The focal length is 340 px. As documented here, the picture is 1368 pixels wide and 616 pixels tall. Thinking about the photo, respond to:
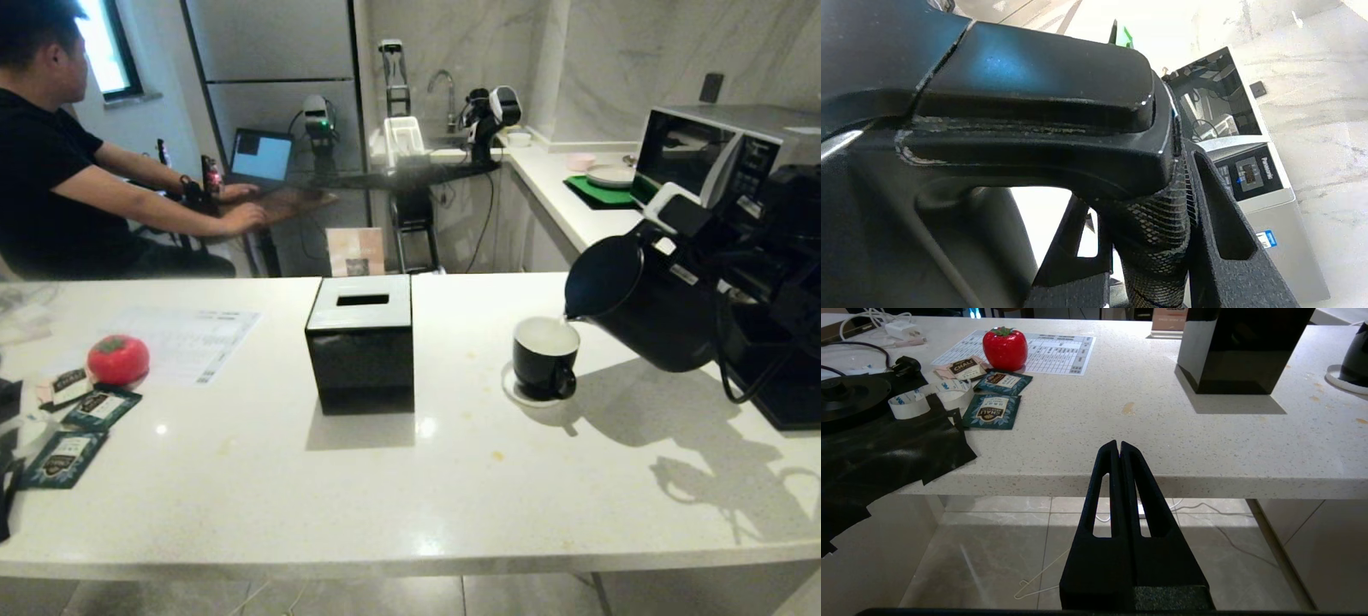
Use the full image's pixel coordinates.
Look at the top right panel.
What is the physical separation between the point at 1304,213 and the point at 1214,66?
0.43 m

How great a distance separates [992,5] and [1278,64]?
1202mm

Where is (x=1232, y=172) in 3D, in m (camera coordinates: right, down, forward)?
(0.214, 0.030, 0.503)

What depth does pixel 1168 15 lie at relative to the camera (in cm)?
148.2

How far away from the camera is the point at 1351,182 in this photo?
785 mm

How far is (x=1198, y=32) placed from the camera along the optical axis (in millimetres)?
1508

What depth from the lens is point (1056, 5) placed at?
1.43 metres

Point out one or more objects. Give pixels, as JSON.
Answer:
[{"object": "mesh-wrapped kettle handle", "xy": [1158, 236]}]

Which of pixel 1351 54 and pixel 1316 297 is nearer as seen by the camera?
pixel 1316 297

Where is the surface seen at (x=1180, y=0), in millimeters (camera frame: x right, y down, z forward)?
(371, -658, 1437)

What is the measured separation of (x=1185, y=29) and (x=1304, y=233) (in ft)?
4.04

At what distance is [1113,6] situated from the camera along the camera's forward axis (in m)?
1.29

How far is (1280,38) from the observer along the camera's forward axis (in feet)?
4.50

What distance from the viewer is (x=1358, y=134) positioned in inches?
33.91

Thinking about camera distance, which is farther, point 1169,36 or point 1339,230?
point 1169,36

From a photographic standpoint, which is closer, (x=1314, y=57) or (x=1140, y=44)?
(x=1314, y=57)

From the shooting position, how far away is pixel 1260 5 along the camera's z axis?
4.572 feet

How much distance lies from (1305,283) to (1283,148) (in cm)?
47.3
